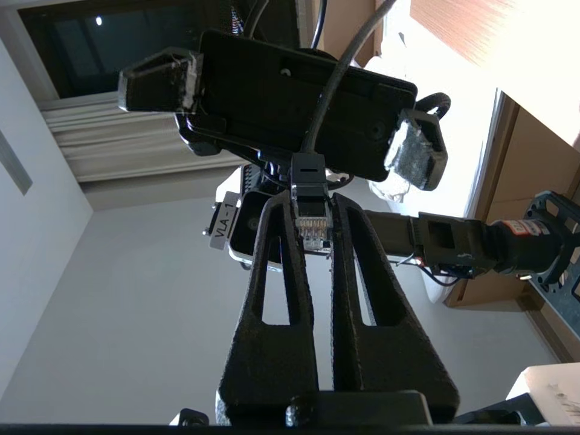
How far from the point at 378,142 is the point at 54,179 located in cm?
290.9

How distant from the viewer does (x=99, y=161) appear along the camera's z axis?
2889mm

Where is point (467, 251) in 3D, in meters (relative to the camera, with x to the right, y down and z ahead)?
(0.232, 0.044, 0.515)

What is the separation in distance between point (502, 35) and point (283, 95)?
607 millimetres

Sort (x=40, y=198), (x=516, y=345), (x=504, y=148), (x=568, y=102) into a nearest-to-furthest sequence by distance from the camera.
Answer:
(x=568, y=102)
(x=504, y=148)
(x=516, y=345)
(x=40, y=198)

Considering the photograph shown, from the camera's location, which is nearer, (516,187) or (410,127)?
(410,127)

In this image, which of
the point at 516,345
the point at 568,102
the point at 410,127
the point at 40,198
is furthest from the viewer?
the point at 40,198

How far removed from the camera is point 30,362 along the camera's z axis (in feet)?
6.488

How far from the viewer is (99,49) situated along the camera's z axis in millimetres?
2658

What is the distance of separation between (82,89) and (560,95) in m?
3.063

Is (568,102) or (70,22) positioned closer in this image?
(568,102)

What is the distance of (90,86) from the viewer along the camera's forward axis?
280.6 cm

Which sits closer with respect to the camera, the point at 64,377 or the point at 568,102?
the point at 568,102

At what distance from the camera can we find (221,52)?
18.8cm

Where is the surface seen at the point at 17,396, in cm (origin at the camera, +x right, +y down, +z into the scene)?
(-133.6, 87.9, 185.3)

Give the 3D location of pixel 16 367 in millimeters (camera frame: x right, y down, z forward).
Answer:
(-1420, 779, 1961)

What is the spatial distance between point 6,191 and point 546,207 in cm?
252.1

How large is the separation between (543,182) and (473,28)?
81.9 cm

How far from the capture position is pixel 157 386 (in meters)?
1.825

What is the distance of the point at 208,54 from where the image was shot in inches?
7.43

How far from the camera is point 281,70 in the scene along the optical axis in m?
0.189

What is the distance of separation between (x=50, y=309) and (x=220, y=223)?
8.102 feet

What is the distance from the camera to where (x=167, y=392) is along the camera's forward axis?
1802 millimetres
